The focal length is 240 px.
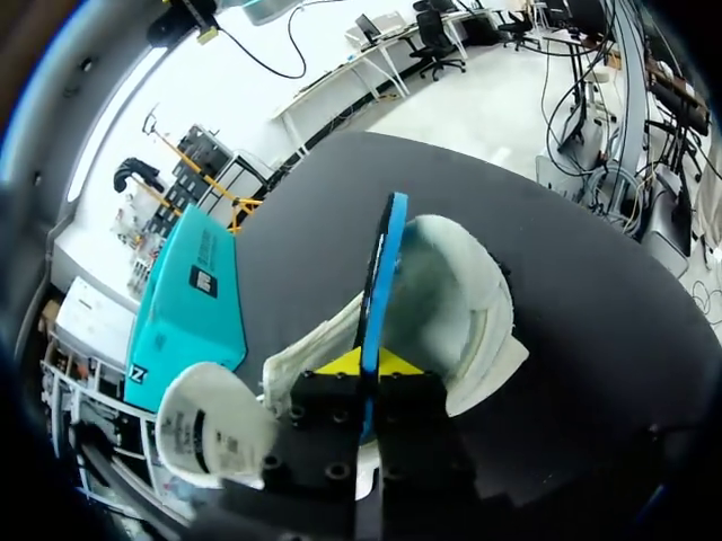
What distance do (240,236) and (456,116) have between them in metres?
1.919

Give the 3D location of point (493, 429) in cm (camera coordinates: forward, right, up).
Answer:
(12.1, 9.1, -11.7)

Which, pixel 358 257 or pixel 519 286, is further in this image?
pixel 358 257

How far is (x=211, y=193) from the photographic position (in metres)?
2.385

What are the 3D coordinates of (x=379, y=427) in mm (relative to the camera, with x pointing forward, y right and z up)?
(61, 4, -50)

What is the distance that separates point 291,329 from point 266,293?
9.8cm

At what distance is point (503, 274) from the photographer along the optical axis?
0.176 metres

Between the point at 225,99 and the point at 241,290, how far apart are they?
108.38 inches

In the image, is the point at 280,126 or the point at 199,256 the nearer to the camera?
the point at 199,256

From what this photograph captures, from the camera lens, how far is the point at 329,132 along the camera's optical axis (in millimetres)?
2820

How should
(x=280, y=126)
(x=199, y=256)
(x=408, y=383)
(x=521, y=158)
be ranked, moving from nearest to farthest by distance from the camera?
(x=408, y=383) → (x=199, y=256) → (x=521, y=158) → (x=280, y=126)

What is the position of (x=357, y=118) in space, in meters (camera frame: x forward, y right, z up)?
(2.628, -0.115, 1.876)

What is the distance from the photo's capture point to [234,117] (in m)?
2.027

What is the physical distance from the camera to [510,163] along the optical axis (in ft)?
3.607

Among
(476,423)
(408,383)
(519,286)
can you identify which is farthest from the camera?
(519,286)

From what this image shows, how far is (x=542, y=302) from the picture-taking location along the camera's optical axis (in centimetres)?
14.7

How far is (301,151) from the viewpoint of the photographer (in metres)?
2.769

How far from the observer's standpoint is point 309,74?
7.061ft

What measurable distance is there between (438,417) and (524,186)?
0.785ft

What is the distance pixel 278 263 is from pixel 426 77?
338.1 cm

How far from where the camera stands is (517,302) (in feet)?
0.522

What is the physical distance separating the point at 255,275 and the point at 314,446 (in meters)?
0.388

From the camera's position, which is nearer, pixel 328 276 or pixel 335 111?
pixel 328 276
